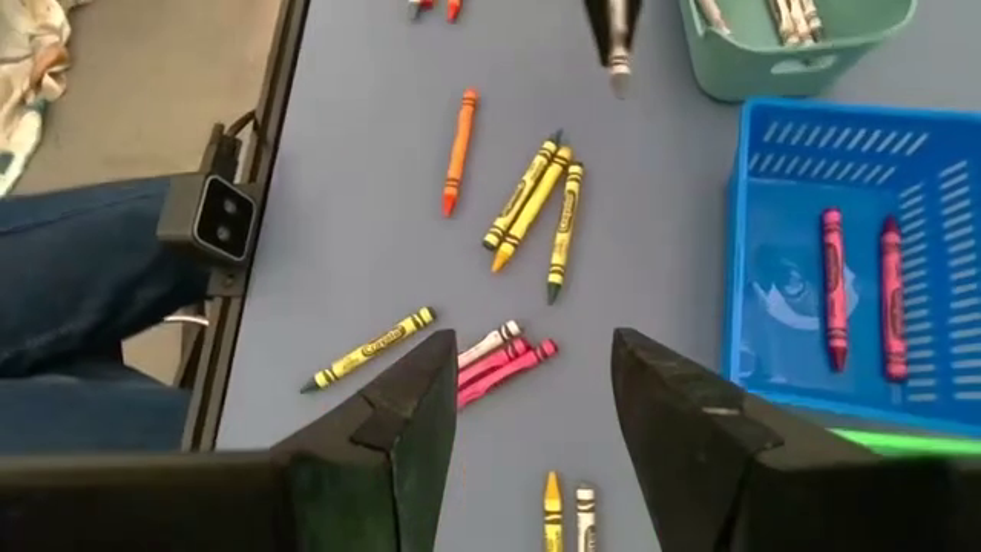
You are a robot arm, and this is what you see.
[request] Check: the yellow-green crayon at pixel (x=417, y=321) lies to the left of the end effector? Answer yes or no.
[reply] Yes
[request] To aim at the yellow crayon at pixel (x=560, y=161), where should the TCP go, across and up or down, in centimeters? A rough figure will do. Digits only. Use signs: + is right and down.
[reply] [3, -1]
[request] How far is the yellow-green crayon at pixel (x=417, y=321) in front of your fingers, counting only the direction they point, in centimeters? A rough figure will do. Digits only.
[reply] 17
[request] After going 49 centimeters forward, am I still short of the yellow crayon at pixel (x=560, y=161)? Answer yes or no.
[reply] No
[request] Along the tool's pointing axis, how far past the tip is the red-pink crayon at pixel (x=836, y=321), in centimeters? A rough figure will do. Digits only.
[reply] 14
